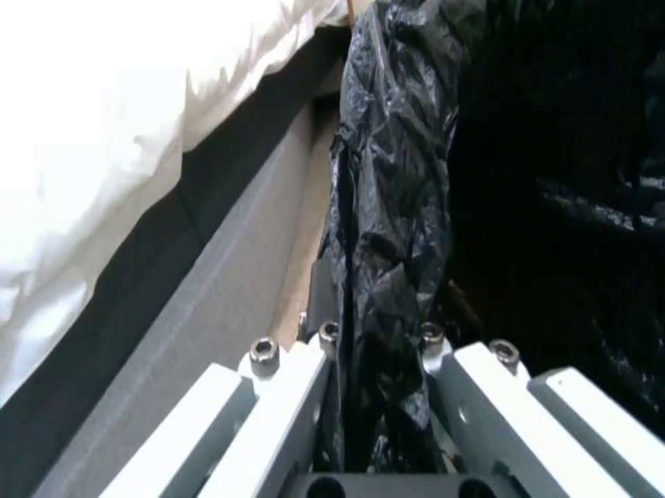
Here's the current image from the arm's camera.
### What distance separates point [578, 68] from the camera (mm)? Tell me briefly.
The range from the camera to point [578, 68] is 162 millimeters.

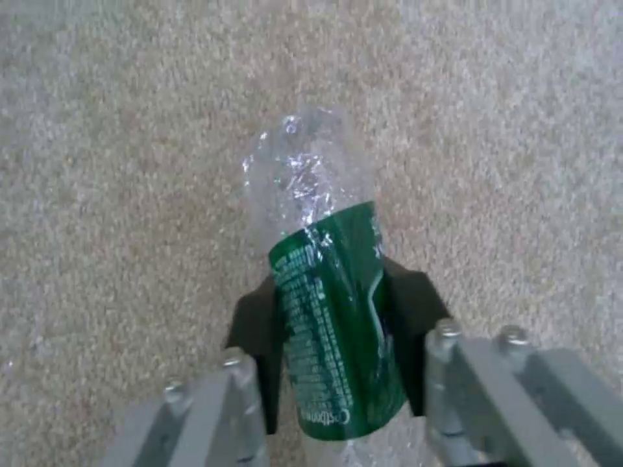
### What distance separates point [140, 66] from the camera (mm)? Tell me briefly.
The range from the camera to point [140, 66] is 164 millimeters.

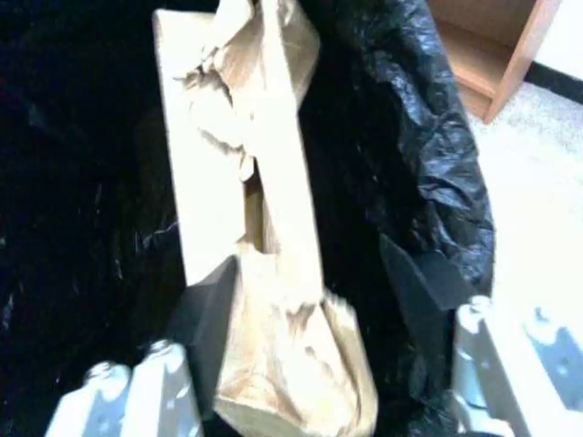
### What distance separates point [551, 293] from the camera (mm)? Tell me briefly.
The range from the camera to point [551, 293] is 544 millimeters.

